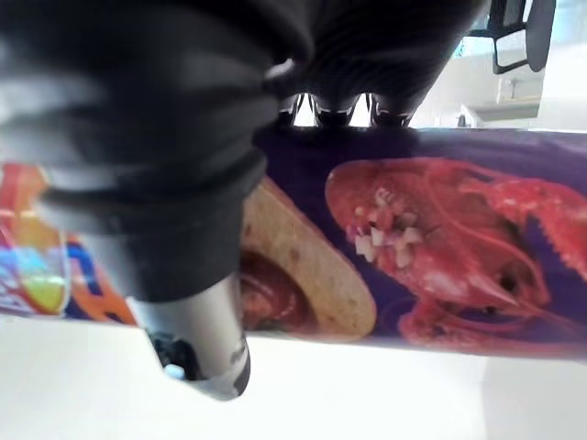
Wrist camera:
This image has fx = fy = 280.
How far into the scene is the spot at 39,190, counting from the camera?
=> 82mm
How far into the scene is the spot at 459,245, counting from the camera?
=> 75mm
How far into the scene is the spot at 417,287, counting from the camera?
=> 78mm
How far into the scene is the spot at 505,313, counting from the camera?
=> 78mm
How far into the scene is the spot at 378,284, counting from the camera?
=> 80mm
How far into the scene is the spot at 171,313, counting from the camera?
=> 63mm
